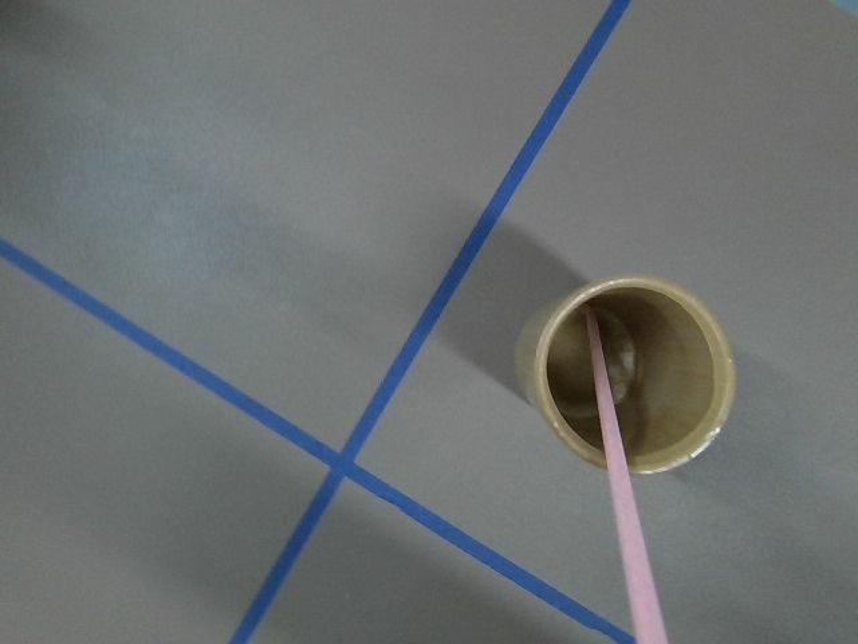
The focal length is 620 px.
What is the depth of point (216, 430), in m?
0.394
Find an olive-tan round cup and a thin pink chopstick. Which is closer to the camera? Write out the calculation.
Olive-tan round cup: at (668, 354), depth ≈ 31.5 cm
Thin pink chopstick: at (648, 620), depth ≈ 18.6 cm
Depths: 18.6 < 31.5
Answer: thin pink chopstick
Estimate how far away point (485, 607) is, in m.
0.385
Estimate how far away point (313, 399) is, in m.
0.392
